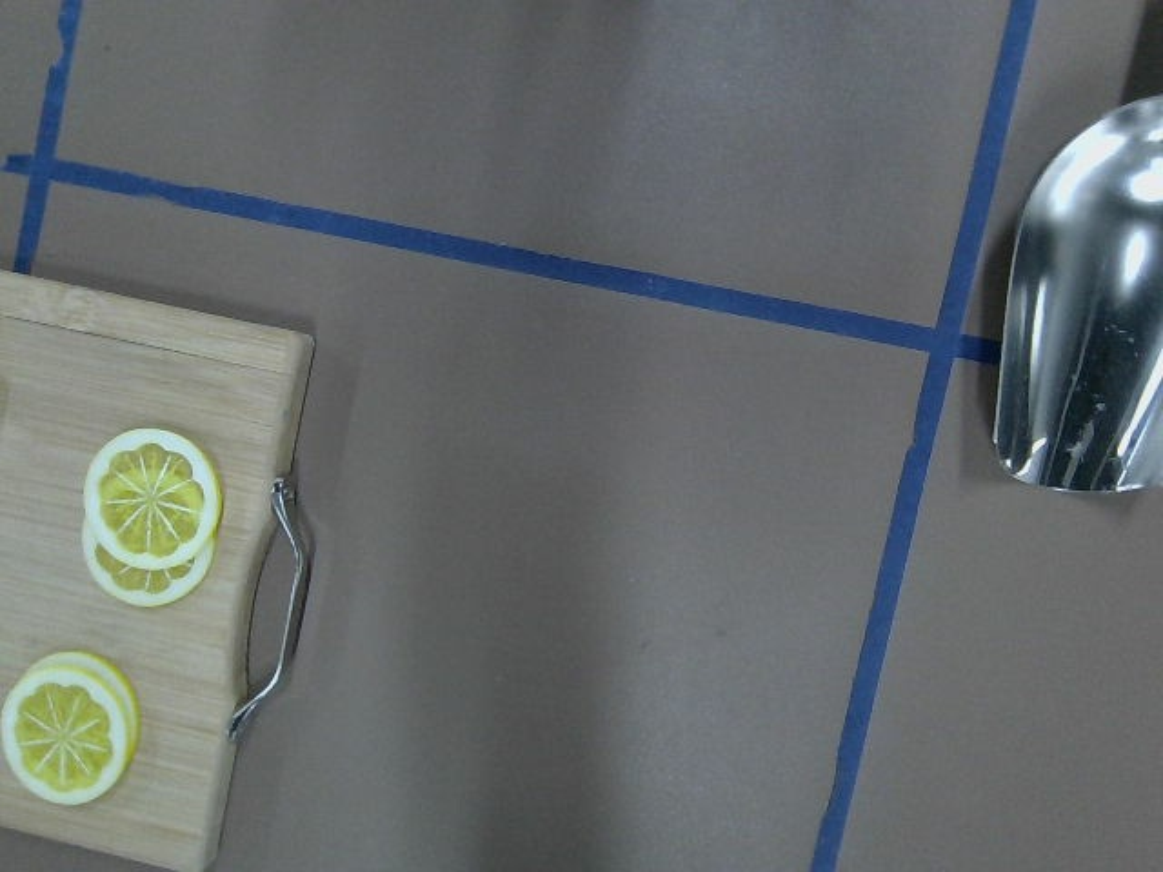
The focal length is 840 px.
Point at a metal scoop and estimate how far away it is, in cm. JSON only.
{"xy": [1080, 389], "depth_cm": 32.7}
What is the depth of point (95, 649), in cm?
36.0
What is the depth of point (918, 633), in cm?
34.9
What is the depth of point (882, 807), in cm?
35.3
